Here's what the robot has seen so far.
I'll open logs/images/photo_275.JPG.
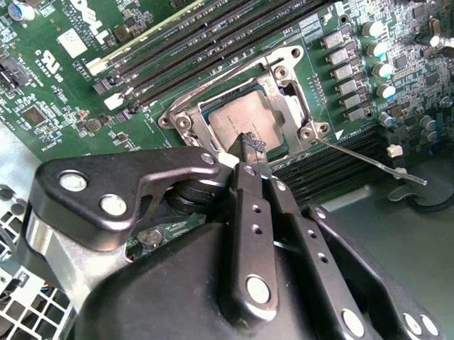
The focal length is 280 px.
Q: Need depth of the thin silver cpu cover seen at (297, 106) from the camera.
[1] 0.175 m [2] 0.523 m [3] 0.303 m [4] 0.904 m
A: 1
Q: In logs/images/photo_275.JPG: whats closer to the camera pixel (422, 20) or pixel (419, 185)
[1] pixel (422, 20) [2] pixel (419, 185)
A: 1
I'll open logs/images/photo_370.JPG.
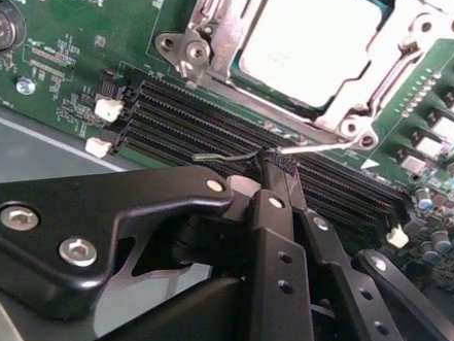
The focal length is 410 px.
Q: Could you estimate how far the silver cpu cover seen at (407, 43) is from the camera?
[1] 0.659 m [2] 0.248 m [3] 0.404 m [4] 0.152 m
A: 4
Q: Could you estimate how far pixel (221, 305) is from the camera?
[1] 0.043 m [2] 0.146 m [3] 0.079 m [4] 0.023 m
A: 3
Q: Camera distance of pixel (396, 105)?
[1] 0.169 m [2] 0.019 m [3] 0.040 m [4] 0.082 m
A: 1
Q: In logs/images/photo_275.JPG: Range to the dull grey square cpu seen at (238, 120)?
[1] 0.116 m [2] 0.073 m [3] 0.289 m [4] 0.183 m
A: 4
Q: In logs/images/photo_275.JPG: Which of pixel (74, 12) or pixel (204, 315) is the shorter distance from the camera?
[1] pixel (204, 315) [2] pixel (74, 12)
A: 1
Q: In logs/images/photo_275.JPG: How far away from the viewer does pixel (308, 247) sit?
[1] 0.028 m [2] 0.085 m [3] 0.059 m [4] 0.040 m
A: 2
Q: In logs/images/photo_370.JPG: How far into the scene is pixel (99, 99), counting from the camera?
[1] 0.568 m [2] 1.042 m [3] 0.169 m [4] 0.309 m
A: 3
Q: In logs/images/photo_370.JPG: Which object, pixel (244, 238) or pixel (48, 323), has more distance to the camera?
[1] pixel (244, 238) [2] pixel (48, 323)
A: 1
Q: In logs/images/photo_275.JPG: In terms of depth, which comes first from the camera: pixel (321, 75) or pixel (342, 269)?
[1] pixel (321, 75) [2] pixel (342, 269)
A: 2
